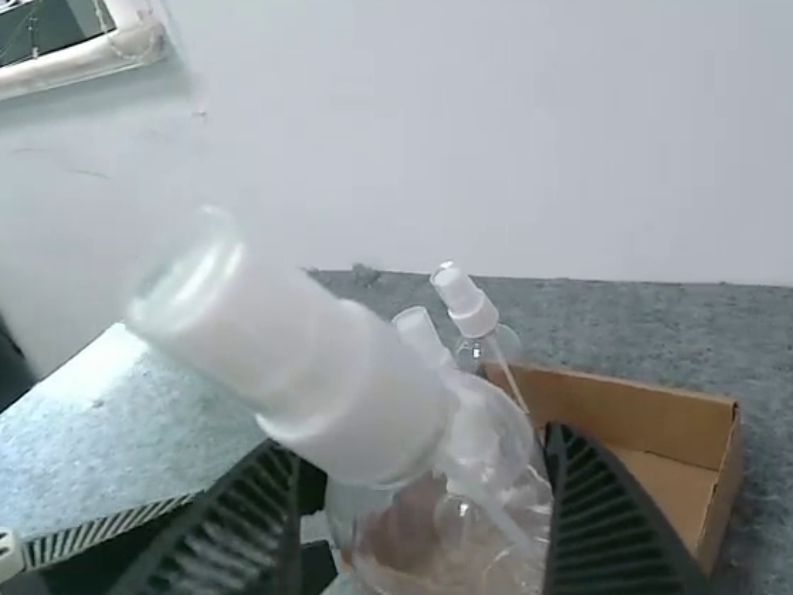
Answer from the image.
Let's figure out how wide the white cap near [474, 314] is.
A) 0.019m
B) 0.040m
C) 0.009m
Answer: A
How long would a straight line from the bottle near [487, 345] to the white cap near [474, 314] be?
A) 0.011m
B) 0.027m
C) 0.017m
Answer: B
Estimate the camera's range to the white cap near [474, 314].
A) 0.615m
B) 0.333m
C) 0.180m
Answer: B
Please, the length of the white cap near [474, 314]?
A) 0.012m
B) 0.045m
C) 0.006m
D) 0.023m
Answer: B
